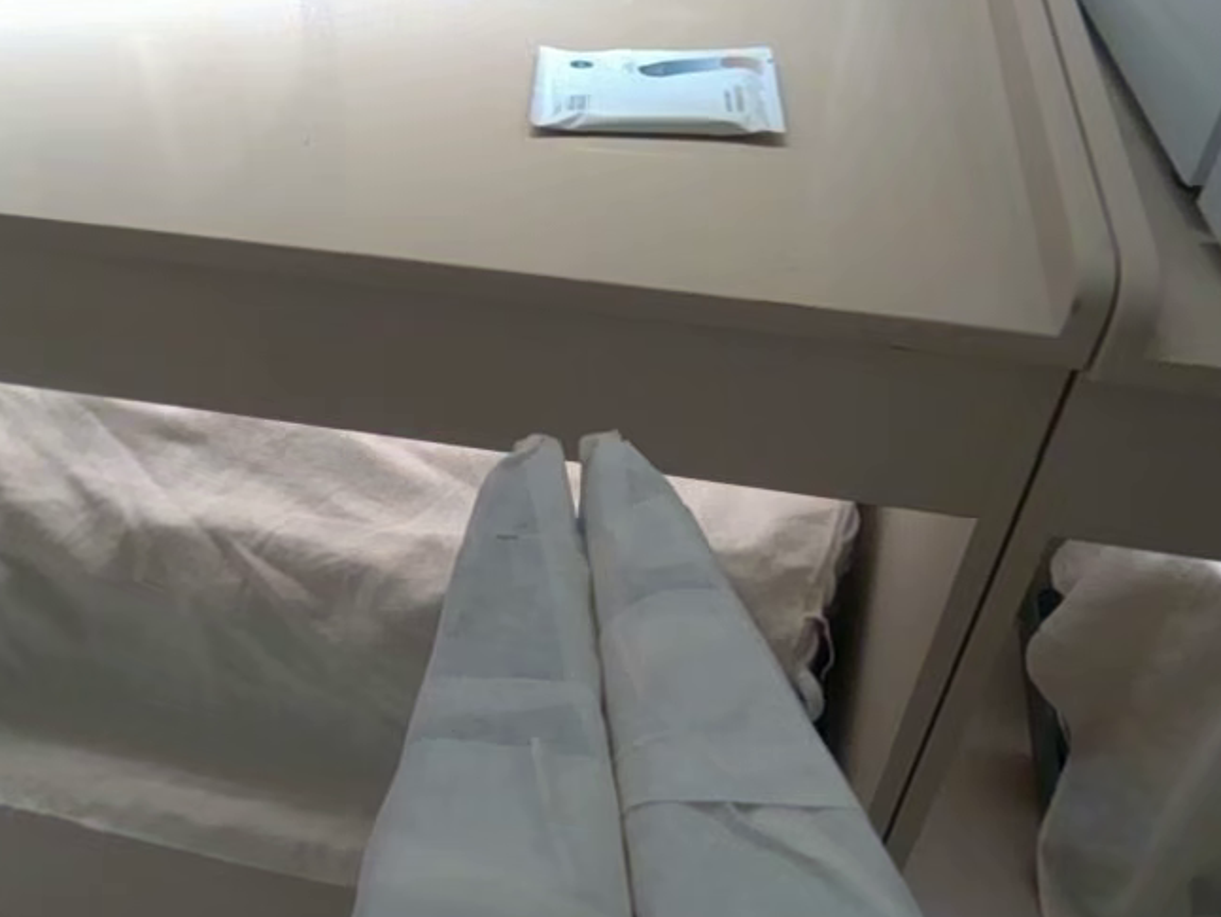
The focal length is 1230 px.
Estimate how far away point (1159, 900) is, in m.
0.80
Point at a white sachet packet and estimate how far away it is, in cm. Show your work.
Position in the image: (605, 91)
Opposite edges: (533, 91), (779, 91)
Size in pixels = 779 - 533 = 246 px
Real size ≈ 12.4 cm
Distance = focal length × real size / size in pixels = 1230 × 12.4 / 246 = 62.0 cm
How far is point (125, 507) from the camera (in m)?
0.90
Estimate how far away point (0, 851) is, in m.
1.02
